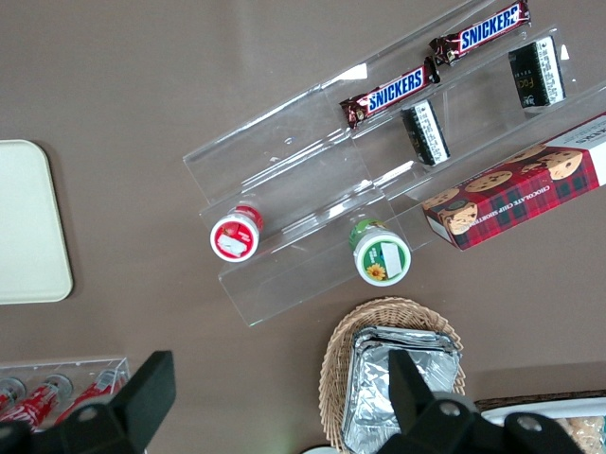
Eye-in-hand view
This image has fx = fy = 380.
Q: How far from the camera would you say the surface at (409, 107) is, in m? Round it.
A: 0.46 m
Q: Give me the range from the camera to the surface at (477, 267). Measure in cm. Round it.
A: 62 cm
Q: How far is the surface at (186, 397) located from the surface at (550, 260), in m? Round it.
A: 0.66 m
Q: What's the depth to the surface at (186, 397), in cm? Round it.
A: 67 cm
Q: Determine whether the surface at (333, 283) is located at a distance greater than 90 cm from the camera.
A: no
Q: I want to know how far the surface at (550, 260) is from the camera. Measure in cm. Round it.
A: 62 cm
